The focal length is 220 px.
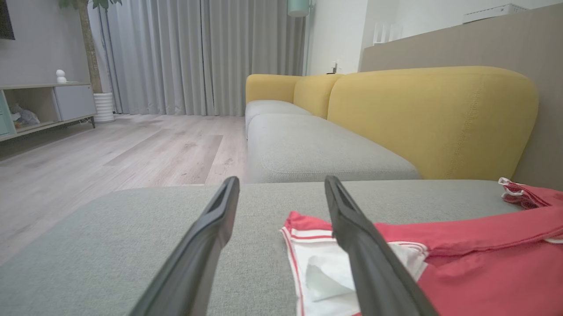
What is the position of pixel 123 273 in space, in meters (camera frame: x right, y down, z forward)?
(-0.175, 0.119, 0.232)

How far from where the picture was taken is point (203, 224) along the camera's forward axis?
0.244 ft

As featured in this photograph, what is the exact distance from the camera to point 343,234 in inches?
3.28

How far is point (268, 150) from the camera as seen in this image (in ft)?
2.586

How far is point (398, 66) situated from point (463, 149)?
0.922 meters

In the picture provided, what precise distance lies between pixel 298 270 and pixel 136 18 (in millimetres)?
4106

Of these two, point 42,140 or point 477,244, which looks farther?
point 42,140

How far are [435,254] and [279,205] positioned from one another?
8.91 inches

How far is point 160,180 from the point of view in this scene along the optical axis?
128.2 cm

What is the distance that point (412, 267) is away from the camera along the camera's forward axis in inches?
9.15

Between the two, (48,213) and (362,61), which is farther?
(362,61)

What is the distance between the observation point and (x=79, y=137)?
2.022m

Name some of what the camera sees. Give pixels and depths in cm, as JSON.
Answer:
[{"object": "garment", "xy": [475, 263], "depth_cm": 24.0}, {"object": "yellow backrest", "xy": [431, 119], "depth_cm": 73.2}]

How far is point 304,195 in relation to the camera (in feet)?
1.346

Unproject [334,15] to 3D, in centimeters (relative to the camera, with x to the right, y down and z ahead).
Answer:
(57.9, -164.2, 227.6)

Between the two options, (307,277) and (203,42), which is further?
(203,42)

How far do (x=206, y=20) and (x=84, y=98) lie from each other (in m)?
1.986

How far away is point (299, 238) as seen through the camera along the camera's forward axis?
266 millimetres
